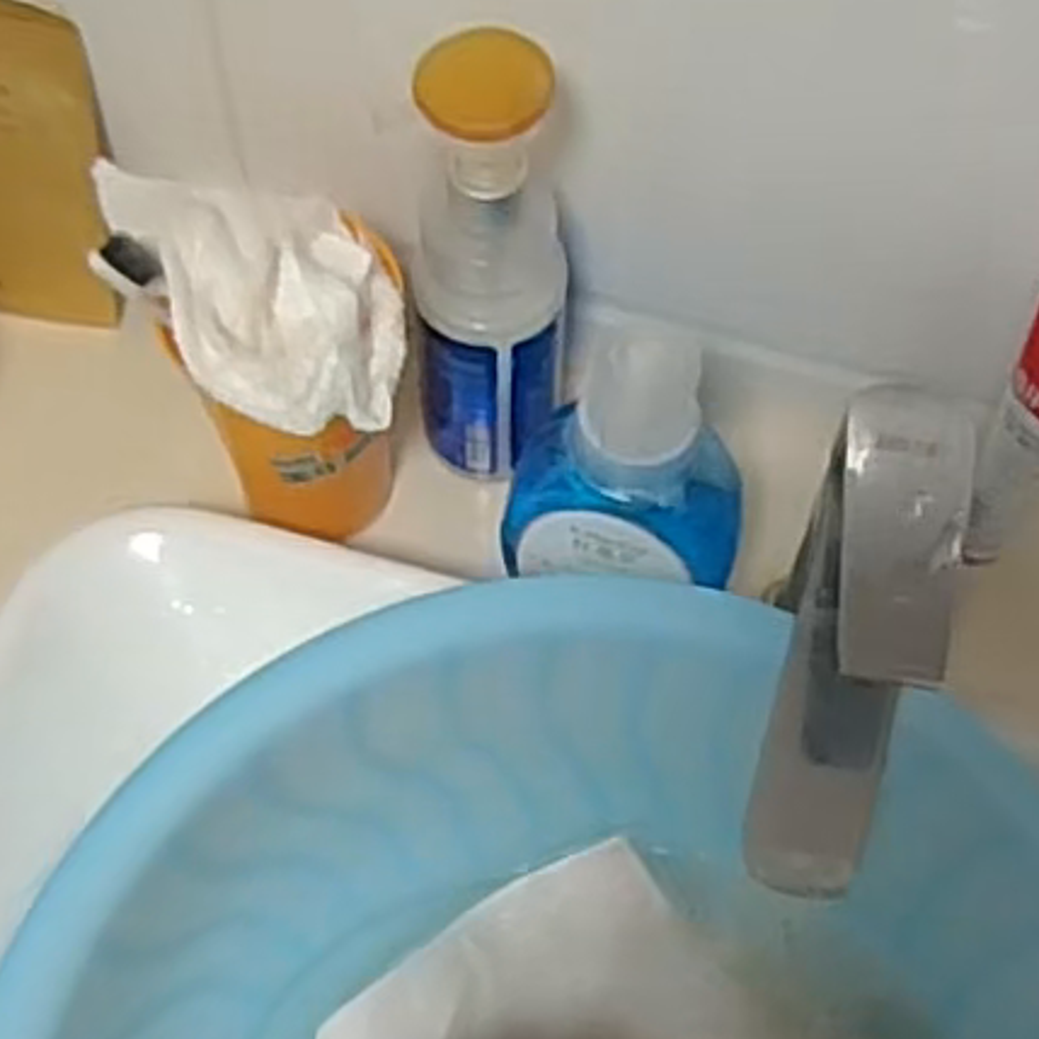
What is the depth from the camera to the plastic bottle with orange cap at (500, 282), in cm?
54.7
